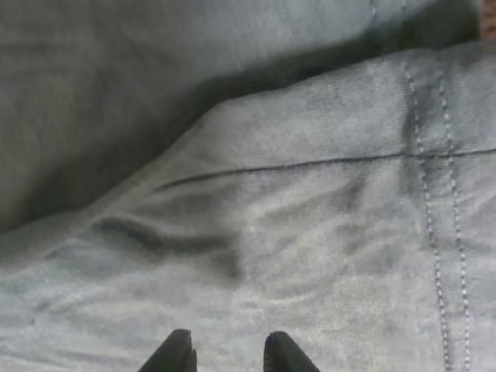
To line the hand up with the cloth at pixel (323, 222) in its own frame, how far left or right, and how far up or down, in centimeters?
Go 2.6 cm right and 2.5 cm up.
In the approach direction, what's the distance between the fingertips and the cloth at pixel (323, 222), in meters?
0.021 m in the pointing direction.
